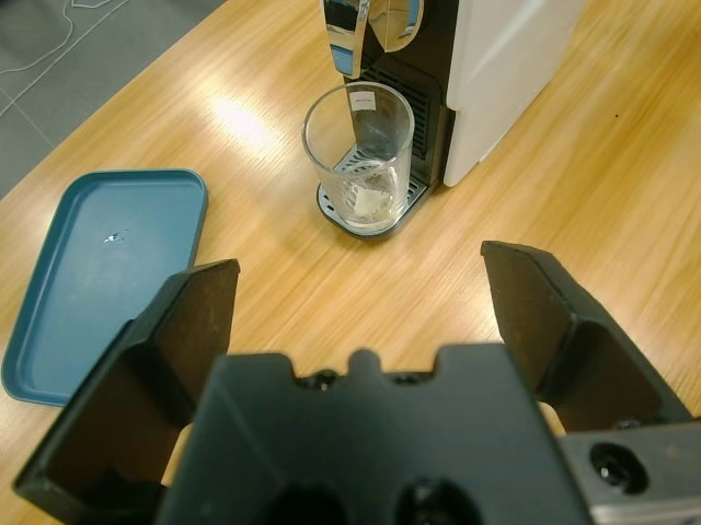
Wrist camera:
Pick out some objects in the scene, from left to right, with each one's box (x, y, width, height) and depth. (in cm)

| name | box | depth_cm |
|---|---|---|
| blue tray | [2, 170, 205, 236] | 33.4 |
| clear glass cup | [302, 82, 112, 152] | 21.8 |
| coffee machine | [321, 0, 264, 229] | 17.6 |

